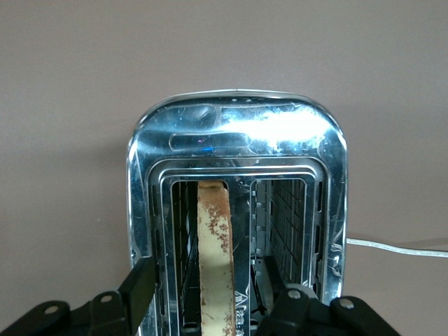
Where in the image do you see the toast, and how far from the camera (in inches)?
(211, 297), 5.7 inches
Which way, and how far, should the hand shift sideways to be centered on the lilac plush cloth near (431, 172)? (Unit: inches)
can't see any lilac plush cloth
